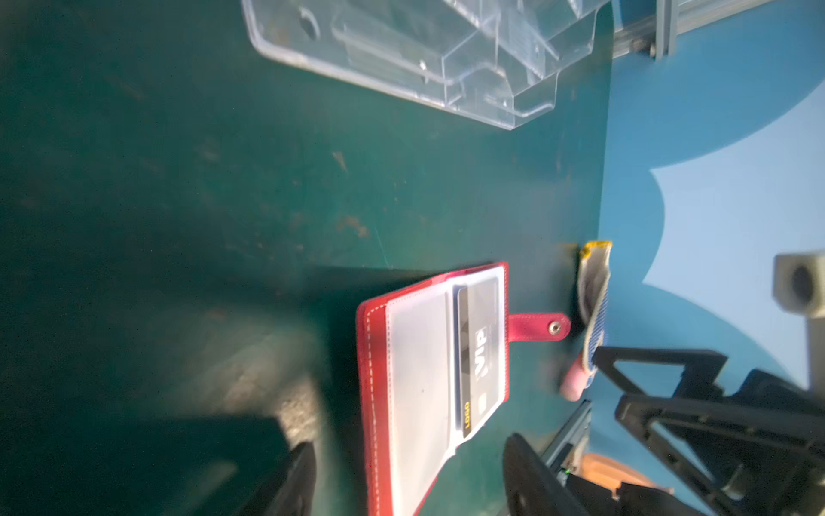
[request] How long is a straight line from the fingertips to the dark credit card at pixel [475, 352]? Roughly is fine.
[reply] The dark credit card at pixel [475, 352] is located 9 centimeters from the end effector's fingertips.
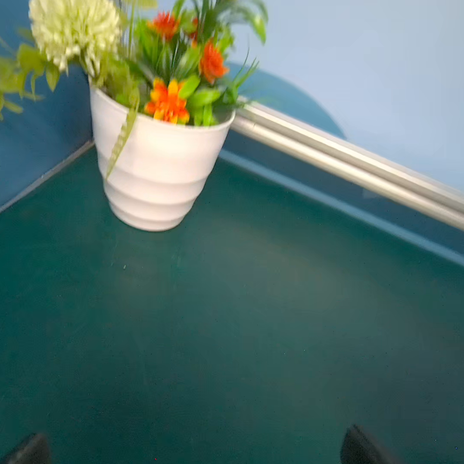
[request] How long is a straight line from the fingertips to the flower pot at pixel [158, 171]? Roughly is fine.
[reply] The flower pot at pixel [158, 171] is located 18 centimeters from the end effector's fingertips.
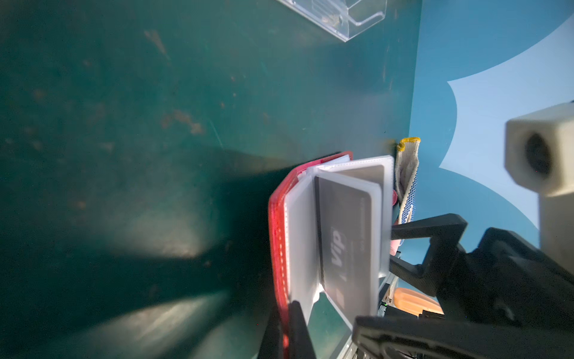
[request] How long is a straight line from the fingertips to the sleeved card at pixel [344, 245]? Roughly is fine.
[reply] The sleeved card at pixel [344, 245] is located 4 centimeters from the end effector's fingertips.
